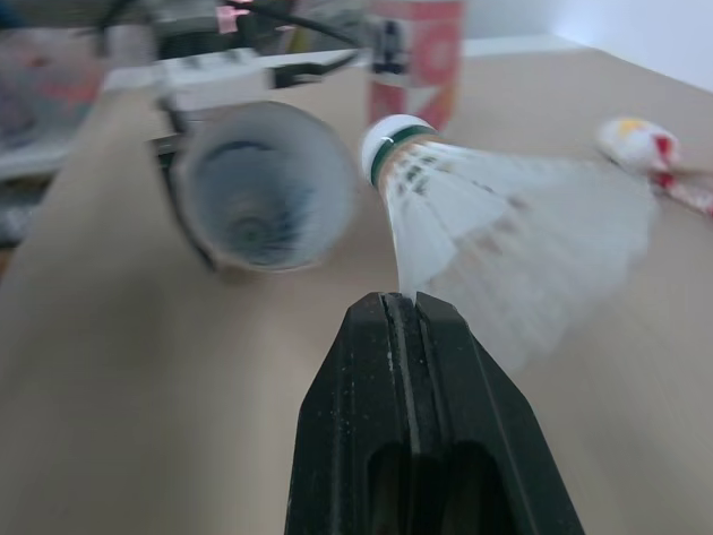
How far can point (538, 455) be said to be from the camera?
0.187 ft

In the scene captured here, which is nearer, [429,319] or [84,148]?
[429,319]

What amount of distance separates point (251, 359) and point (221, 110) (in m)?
0.133

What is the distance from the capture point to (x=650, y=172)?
1.224 ft

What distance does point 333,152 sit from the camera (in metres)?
0.198

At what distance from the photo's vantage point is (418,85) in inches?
12.30

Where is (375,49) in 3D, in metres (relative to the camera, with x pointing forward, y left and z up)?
(0.305, -0.013, 0.151)

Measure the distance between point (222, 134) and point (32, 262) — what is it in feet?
0.734

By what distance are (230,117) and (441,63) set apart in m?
0.185

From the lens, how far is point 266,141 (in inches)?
7.99

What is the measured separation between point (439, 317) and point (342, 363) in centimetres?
1.9

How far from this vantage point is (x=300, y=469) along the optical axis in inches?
2.23

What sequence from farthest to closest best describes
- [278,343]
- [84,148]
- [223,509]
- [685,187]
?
[84,148], [685,187], [278,343], [223,509]

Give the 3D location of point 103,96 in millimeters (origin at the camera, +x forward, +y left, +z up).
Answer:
(589, 337, 227)

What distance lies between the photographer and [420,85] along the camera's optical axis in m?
0.313

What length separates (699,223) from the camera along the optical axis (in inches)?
13.06

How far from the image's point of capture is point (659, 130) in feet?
1.240

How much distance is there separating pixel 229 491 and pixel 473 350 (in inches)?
6.38

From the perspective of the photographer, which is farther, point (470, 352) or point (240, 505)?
point (240, 505)

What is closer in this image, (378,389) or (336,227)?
(378,389)

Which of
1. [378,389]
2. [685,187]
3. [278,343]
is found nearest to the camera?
[378,389]

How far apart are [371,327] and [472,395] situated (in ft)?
0.064

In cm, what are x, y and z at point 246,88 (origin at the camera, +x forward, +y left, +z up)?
(23.2, 5.8, 9.4)
